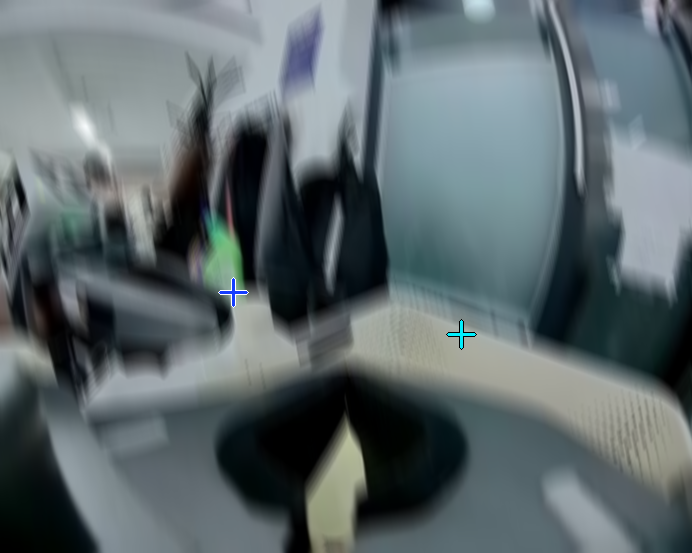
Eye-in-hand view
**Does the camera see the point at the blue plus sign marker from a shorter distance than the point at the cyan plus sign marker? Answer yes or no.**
No

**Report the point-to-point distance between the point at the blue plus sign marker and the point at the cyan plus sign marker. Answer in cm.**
42.3 cm

